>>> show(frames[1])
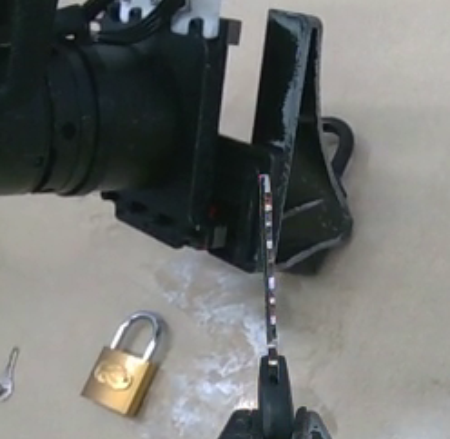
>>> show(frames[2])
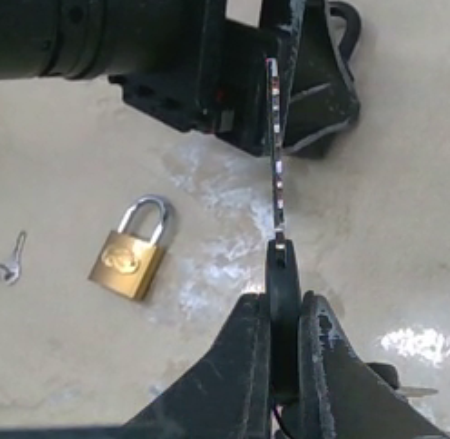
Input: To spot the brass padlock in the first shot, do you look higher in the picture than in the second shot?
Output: No
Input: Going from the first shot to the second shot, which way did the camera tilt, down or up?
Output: Down
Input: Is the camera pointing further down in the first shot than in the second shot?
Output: No
